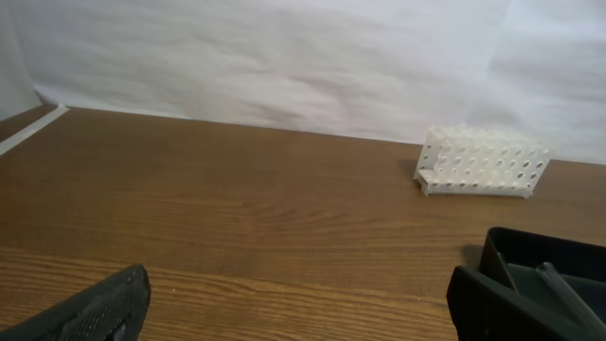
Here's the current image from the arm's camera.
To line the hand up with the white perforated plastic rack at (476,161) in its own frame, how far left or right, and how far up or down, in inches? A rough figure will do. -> Right 10 inches and down 4 inches
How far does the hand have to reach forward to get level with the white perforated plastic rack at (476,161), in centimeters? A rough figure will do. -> Around 34 centimeters
